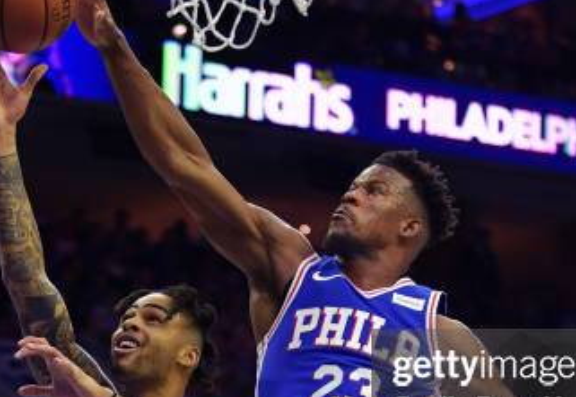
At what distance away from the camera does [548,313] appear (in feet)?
72.0

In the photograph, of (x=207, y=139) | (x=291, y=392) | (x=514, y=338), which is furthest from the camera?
(x=207, y=139)

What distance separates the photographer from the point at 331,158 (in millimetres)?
21965

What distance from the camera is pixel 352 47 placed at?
1942cm

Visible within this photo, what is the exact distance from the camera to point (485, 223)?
24631 mm

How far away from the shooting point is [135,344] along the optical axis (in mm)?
5152

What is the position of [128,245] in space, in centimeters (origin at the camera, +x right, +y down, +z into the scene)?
(-158, 46, 1911)

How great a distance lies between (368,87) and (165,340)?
1359 cm

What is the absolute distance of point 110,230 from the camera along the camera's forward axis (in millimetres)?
20157

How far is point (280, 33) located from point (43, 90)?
2.54 metres

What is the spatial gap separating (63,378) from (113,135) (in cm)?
1648

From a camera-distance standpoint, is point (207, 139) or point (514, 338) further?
point (207, 139)

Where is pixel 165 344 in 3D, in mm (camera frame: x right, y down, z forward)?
(-328, 390, 5191)

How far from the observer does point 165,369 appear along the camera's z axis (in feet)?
17.1

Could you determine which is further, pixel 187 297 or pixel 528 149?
pixel 528 149

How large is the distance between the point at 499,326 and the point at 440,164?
6.32 ft

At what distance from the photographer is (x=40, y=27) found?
17.2 ft

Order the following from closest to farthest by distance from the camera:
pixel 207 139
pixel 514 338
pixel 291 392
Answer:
pixel 291 392, pixel 514 338, pixel 207 139

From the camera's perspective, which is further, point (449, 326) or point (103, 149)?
point (103, 149)

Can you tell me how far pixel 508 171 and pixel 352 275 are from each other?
49.2 feet

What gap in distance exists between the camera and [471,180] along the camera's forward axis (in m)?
21.9

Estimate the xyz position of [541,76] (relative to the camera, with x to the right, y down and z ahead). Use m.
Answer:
(2.70, -1.30, 20.79)

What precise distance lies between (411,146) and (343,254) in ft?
44.6
